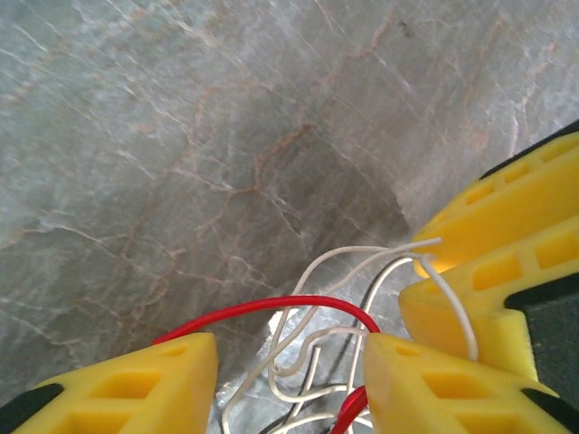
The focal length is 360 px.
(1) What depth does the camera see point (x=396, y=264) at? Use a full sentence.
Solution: The distance between the lens and point (x=396, y=264) is 143 mm.
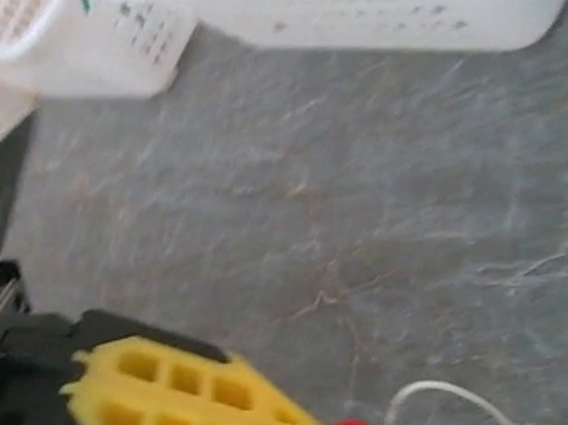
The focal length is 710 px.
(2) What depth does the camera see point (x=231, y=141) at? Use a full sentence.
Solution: The distance between the lens and point (x=231, y=141) is 411 mm.
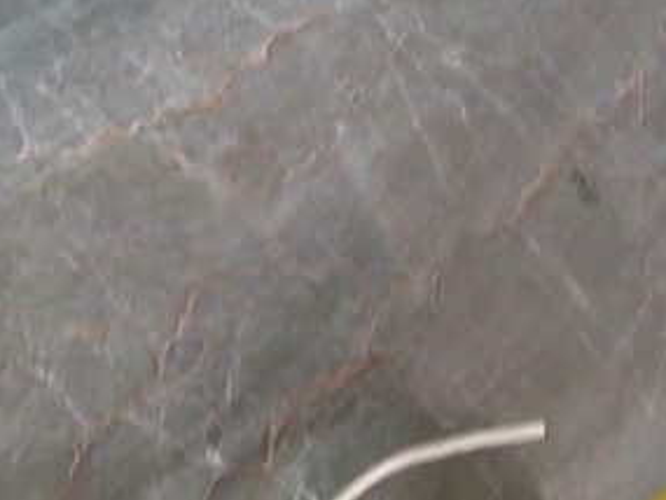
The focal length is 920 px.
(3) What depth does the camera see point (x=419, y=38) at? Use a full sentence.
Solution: The distance between the lens and point (x=419, y=38) is 187 mm.
